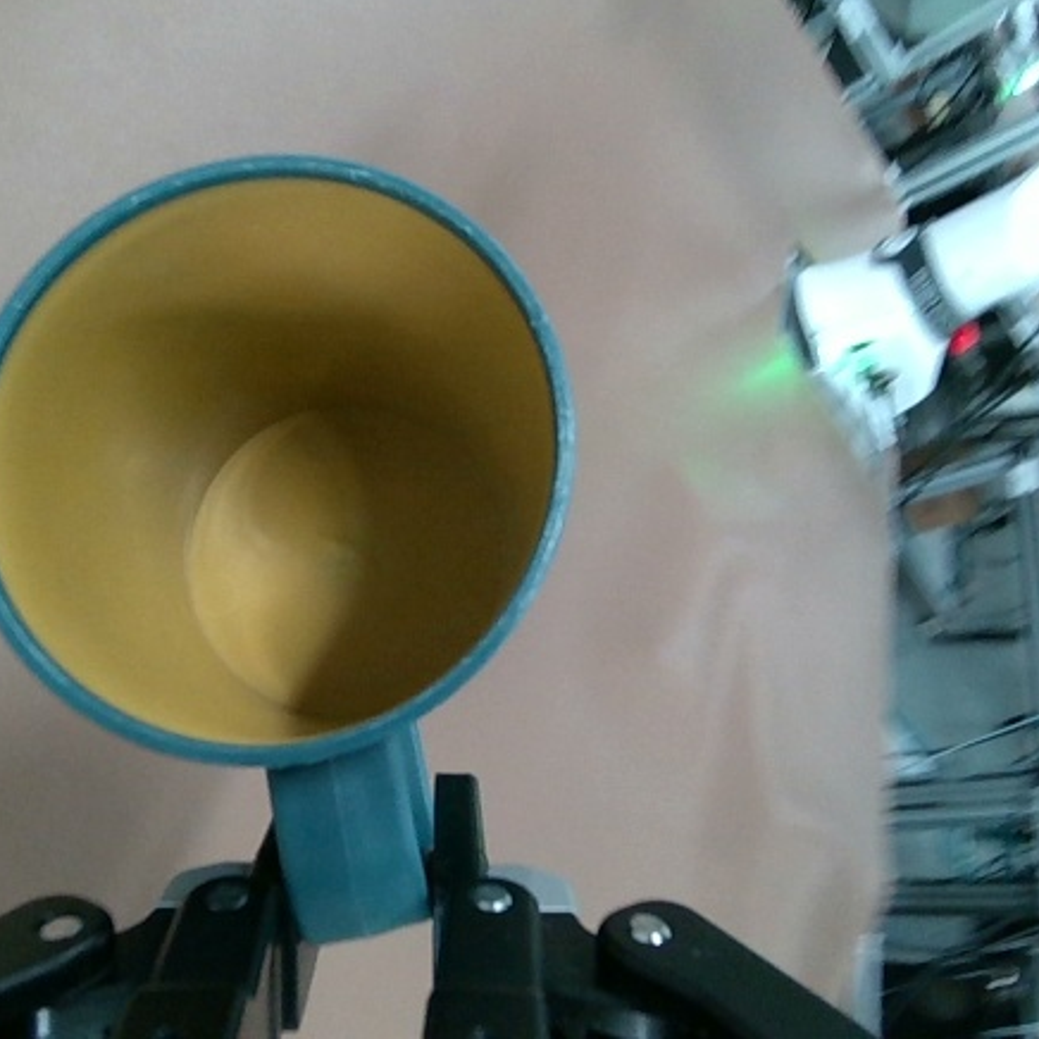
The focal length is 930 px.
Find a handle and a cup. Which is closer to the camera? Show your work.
Handle: pixel (353, 811), depth ≈ 12.7 cm
Cup: pixel (265, 449), depth ≈ 19.0 cm
Compare the depths: 12.7 < 19.0
Answer: handle
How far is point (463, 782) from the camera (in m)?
0.158
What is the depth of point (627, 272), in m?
0.801
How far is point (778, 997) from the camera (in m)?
0.097
